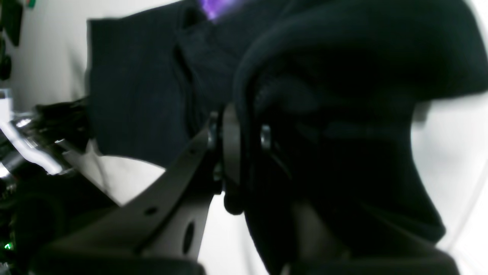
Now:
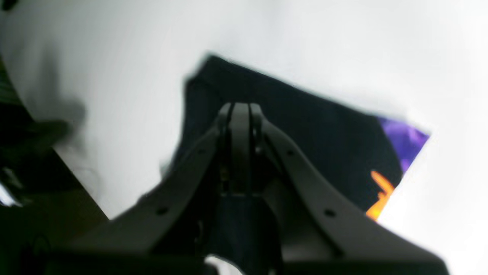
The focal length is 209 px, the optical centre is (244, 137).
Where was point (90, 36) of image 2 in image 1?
[53, 64]
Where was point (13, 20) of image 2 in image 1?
[22, 82]
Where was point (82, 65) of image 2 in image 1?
[56, 87]
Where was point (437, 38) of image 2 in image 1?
out of view
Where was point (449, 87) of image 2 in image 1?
out of view
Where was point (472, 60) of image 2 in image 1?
out of view
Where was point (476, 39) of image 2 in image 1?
out of view
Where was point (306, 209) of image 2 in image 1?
on the gripper
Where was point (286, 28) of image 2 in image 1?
out of view
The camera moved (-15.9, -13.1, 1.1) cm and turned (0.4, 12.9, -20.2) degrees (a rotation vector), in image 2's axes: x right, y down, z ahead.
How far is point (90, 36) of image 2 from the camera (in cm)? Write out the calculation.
Same point in image 1: (53, 64)
Lens distortion: small
Corrected for the turn = (53, 64) rotated by (-0.4, -12.9, 20.2) degrees = (-3, -41)
Parallax in x = -3 − 90 = -93 px
Pixels from centre = -3 − 244 = -247 px
Depth = (focal length × move right − pixels from centre × move ahead) / parallax = (209 × (-15.9) − (-247) × 1.1) / (-93) = (-3323.1 − (-271.7)) / (-93) = -3051.4 / (-93) = 32.8 cm
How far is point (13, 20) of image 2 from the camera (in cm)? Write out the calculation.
Same point in image 1: (22, 82)
Lens distortion: too large to triangulate
Depth by eye ≈ 40.8 cm
